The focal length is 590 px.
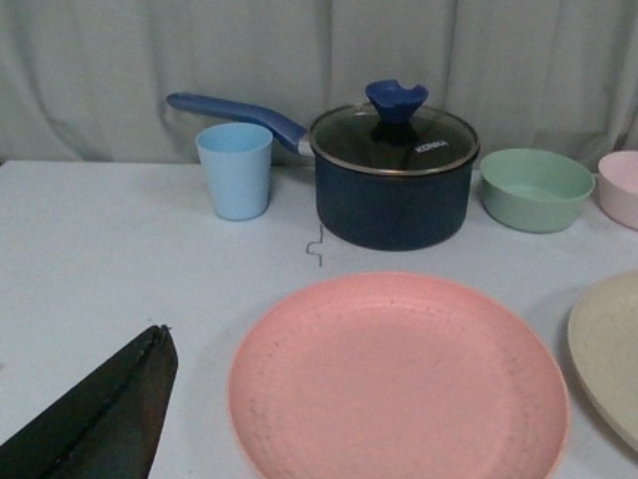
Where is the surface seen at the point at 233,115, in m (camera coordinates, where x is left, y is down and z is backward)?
(0.090, -0.132, -0.625)

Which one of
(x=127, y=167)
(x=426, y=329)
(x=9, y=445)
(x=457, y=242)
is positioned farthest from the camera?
(x=127, y=167)

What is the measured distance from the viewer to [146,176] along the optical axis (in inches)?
28.01

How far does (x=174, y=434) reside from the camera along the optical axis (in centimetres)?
40.6

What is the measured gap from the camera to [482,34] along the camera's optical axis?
582 mm

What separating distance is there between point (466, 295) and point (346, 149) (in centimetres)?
17.9

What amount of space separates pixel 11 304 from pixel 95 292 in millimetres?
69

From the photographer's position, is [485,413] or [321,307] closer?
[485,413]

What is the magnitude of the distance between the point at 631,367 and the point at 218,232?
0.39m

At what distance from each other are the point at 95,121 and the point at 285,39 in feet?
0.82

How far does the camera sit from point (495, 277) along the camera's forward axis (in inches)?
21.28

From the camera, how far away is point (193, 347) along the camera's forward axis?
475 millimetres

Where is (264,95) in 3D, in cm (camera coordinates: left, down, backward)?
(5.9, -15.9, -64.2)

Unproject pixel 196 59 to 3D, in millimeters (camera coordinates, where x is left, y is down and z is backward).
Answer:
(129, -190, -618)

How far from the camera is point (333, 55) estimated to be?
1.993 ft

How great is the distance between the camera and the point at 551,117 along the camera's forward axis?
2.138 feet

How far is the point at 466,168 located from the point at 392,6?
0.590 feet

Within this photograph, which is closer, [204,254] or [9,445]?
[9,445]

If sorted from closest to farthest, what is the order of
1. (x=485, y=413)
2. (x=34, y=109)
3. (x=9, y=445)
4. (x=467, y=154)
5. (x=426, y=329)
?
(x=9, y=445), (x=485, y=413), (x=426, y=329), (x=467, y=154), (x=34, y=109)

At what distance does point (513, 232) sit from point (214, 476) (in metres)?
0.38

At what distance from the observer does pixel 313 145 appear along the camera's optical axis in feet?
1.86

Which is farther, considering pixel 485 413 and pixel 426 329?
pixel 426 329

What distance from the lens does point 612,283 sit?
482mm
